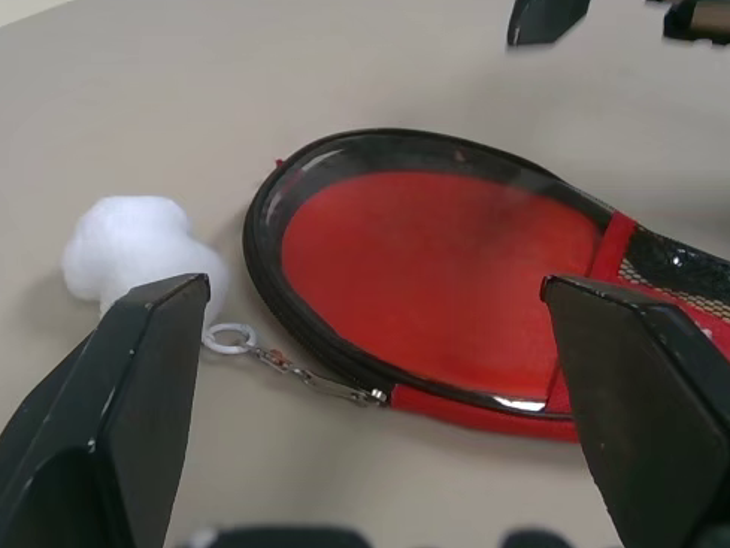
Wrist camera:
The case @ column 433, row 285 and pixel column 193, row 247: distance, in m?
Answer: About 0.100 m, straight-line.
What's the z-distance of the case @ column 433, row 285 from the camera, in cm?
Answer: Maybe 24.9 cm.
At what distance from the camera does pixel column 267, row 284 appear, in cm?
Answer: 23.1 cm.
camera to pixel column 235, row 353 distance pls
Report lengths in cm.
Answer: That's 21.9 cm.
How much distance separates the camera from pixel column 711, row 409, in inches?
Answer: About 2.5 in.
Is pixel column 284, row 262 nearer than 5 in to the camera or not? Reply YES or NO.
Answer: NO
